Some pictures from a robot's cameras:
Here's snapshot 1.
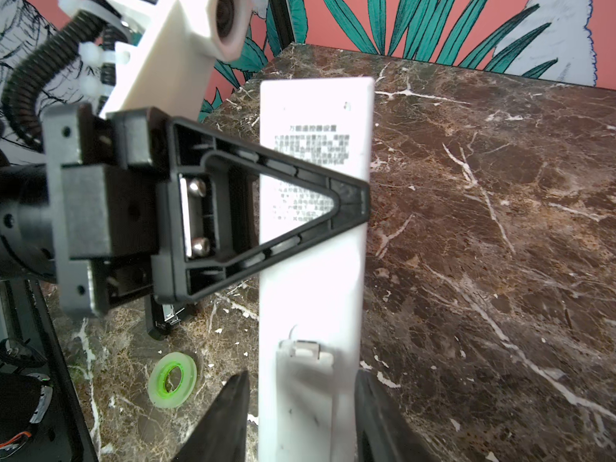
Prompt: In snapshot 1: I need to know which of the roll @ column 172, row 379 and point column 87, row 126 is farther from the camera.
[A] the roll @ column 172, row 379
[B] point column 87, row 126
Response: A

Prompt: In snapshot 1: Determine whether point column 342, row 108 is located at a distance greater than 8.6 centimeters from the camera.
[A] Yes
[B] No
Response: A

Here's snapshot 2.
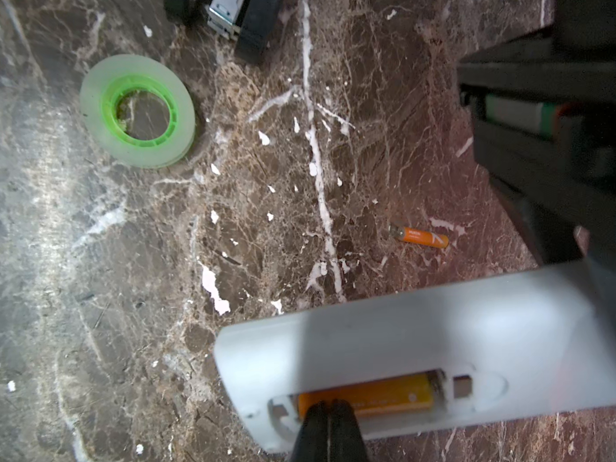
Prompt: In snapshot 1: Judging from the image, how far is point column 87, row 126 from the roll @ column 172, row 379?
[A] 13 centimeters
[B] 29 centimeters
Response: B

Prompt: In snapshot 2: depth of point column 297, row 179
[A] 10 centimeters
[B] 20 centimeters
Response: B

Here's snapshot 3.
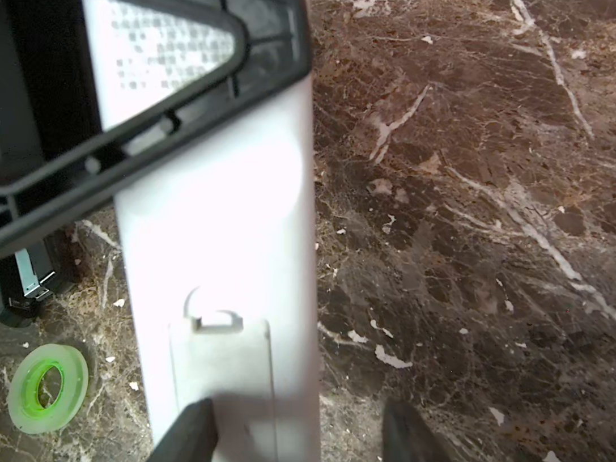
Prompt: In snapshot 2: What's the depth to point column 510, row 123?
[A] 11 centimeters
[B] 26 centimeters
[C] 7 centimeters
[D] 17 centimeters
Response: C

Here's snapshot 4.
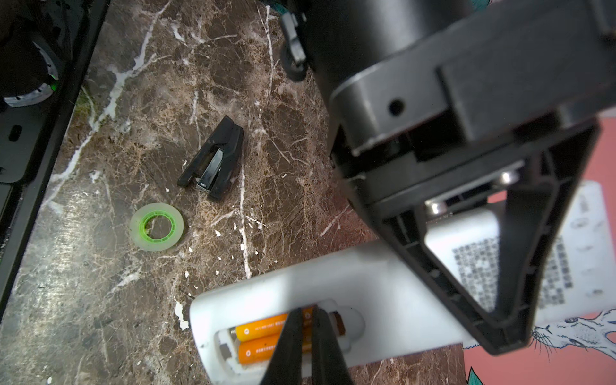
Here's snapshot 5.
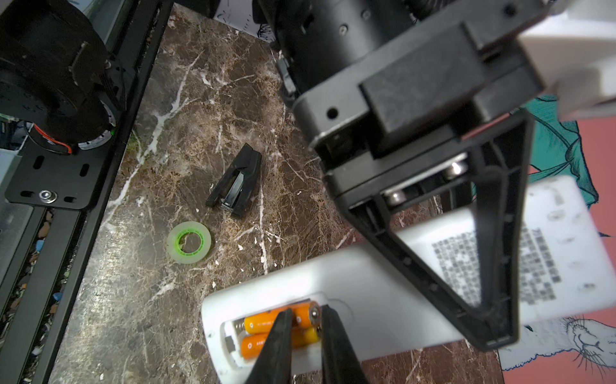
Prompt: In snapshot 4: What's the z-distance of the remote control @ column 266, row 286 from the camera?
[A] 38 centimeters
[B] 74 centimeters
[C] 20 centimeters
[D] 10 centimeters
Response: D

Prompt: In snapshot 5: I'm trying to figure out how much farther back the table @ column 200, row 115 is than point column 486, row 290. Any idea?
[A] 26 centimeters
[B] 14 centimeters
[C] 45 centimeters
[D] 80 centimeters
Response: A

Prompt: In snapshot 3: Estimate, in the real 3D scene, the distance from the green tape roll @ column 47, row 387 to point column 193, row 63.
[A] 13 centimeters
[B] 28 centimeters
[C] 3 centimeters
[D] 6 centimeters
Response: B

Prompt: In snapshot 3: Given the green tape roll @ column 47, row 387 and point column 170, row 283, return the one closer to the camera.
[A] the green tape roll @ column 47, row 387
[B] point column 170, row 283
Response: B

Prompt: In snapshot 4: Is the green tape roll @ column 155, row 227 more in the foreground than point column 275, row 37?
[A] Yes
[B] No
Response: A

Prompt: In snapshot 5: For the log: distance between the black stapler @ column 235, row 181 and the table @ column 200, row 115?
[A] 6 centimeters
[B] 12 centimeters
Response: B

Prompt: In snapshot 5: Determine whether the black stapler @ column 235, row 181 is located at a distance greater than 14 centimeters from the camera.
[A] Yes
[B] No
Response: A

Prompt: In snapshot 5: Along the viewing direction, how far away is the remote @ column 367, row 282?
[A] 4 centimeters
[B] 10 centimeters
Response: B

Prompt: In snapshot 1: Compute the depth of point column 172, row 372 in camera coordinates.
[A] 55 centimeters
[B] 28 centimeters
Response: B

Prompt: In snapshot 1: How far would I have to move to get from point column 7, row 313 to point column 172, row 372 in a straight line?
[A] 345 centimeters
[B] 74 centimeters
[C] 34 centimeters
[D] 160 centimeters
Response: C

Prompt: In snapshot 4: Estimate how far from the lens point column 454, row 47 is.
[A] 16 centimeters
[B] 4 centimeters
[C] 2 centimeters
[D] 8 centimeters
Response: B

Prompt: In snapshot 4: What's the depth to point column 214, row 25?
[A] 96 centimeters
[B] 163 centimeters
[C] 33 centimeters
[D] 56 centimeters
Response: C

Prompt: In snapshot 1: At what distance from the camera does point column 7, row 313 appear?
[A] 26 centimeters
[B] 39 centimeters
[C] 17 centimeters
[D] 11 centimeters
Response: B

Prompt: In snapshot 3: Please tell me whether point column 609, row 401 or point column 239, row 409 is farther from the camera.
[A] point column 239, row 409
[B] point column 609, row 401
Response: B

